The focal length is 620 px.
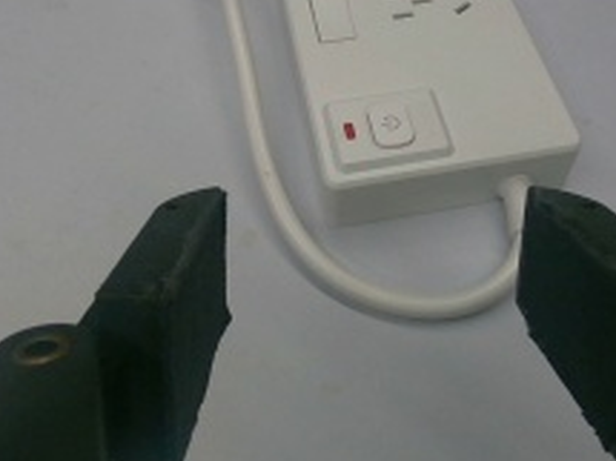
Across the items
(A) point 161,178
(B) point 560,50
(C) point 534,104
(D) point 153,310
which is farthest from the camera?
(B) point 560,50

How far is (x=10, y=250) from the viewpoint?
217 mm

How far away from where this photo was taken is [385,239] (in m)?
0.211

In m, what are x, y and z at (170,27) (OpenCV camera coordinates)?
(-0.060, -0.089, 0.269)

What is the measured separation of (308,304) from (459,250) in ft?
0.177

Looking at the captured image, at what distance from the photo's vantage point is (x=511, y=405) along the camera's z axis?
0.602ft

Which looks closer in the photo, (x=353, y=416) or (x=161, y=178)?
(x=353, y=416)

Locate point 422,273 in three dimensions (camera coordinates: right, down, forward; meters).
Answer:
(0.038, 0.014, 0.205)

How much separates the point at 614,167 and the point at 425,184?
0.076 meters

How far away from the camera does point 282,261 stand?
8.26 inches

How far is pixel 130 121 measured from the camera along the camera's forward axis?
9.57 inches

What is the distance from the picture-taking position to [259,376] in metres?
0.191

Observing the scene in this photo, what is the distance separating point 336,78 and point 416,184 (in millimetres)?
48

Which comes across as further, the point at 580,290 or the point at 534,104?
the point at 534,104

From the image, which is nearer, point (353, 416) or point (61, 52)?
point (353, 416)

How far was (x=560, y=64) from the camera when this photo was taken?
0.247 metres

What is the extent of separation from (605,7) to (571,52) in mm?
34

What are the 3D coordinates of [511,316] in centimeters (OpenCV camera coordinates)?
(6.4, 2.7, 19.7)

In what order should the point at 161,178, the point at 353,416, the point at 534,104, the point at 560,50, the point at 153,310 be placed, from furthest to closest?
1. the point at 560,50
2. the point at 161,178
3. the point at 534,104
4. the point at 353,416
5. the point at 153,310

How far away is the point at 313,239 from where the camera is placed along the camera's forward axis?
0.696 ft

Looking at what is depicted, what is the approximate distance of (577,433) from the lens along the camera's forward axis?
0.585ft

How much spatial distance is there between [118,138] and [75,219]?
3.7 cm

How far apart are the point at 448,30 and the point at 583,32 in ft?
0.236
